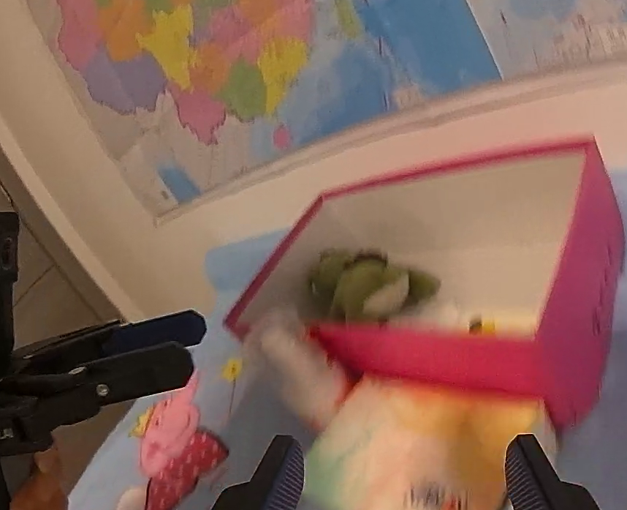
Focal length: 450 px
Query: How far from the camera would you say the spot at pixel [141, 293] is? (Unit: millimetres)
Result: 1399mm
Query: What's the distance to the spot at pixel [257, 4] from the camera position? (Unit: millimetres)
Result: 411mm
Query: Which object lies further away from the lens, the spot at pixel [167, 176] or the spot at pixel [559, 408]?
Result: The spot at pixel [167, 176]
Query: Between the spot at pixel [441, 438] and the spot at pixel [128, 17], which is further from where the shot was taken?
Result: The spot at pixel [128, 17]
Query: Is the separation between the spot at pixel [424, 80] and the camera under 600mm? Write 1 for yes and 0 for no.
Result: 1
